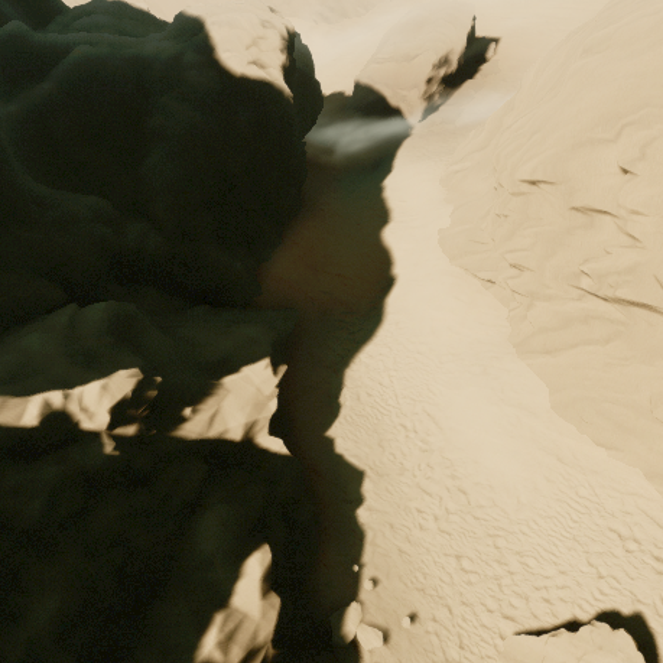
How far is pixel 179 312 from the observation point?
73.0 ft

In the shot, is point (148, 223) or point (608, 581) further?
point (148, 223)

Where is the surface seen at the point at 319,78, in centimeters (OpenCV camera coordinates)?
(-115, -2555, 4568)

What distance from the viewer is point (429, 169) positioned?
26.9 metres

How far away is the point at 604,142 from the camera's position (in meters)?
12.3

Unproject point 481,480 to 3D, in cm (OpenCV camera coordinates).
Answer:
(512, 504, 1589)

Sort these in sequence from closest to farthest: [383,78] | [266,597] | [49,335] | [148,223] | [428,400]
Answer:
[266,597] < [49,335] < [428,400] < [148,223] < [383,78]

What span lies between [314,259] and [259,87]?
9516 millimetres

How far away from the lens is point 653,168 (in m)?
11.4

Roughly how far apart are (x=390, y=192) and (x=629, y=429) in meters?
18.9

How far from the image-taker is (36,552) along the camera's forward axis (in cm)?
1015

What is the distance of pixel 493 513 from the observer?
49.4ft

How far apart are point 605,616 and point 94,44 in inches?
1364

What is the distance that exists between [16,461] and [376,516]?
1062 cm

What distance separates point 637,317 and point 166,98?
78.3 feet

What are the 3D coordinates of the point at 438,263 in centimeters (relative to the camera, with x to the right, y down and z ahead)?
(516, -331, 2212)

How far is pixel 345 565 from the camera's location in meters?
14.5

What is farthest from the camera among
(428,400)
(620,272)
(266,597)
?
(428,400)

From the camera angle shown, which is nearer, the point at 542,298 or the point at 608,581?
the point at 608,581

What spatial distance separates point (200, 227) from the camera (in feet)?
79.4

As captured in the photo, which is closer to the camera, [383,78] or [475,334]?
[475,334]

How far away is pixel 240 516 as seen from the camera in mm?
13226

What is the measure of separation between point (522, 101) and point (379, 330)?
39.5ft
